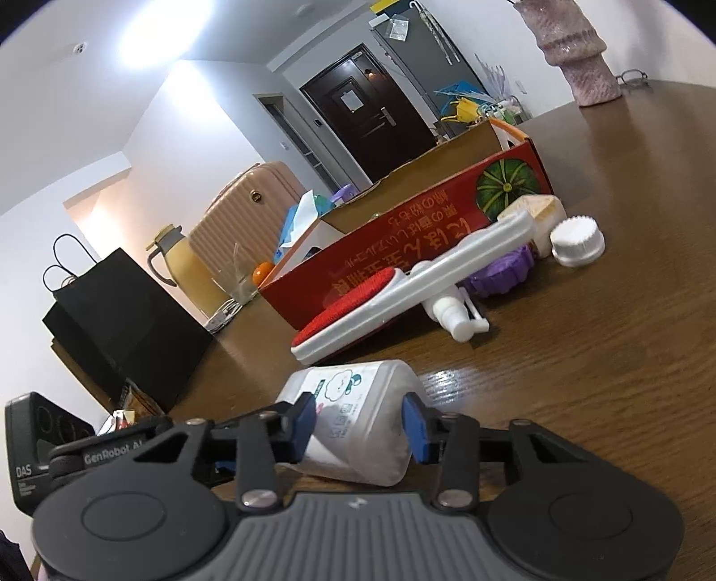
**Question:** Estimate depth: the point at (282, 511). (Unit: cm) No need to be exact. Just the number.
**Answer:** 5

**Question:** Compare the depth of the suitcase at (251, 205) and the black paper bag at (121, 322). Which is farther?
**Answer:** suitcase

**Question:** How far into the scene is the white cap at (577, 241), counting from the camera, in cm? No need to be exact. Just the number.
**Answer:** 18

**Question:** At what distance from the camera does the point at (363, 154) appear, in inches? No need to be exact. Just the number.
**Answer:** 176

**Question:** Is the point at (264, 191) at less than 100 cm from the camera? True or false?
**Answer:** true

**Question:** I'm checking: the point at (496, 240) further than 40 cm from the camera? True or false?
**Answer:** false

